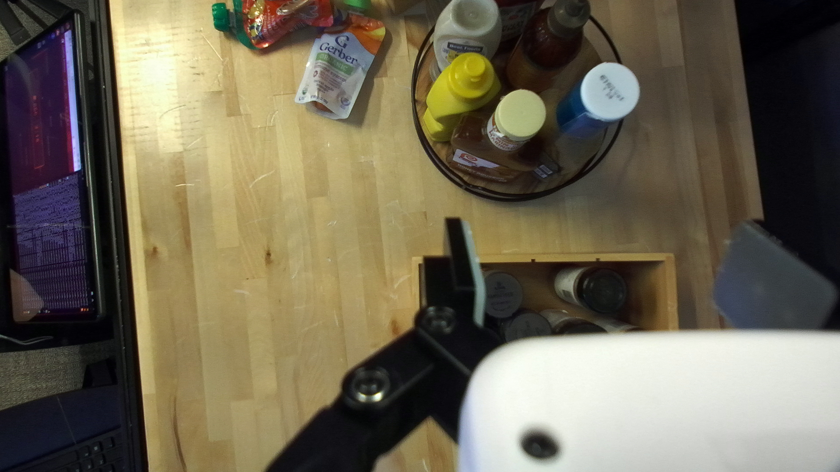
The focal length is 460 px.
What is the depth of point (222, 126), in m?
0.552
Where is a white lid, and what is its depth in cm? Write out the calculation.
Location: (610, 84)
Opposite edges: (610, 62), (610, 121)
Size in pixels = 121 - 62 = 59 px
Real size ≈ 4.2 cm
Depth = focal length × real size / size in pixels = 460 × 4.2 / 59 = 32.7 cm
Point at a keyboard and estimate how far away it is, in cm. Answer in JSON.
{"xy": [89, 452], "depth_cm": 70.8}
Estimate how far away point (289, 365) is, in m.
0.542
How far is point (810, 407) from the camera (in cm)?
7.0
